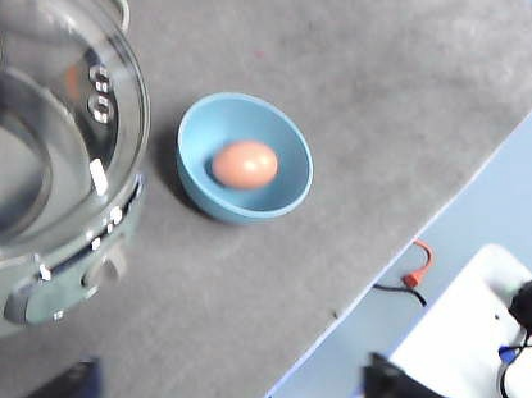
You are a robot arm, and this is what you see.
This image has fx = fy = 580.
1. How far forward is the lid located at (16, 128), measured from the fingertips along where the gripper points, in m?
0.333 metres.
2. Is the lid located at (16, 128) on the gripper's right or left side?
Left.
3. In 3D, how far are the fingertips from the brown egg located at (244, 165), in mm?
364 millimetres.
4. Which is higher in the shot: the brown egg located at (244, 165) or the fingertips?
The brown egg located at (244, 165).
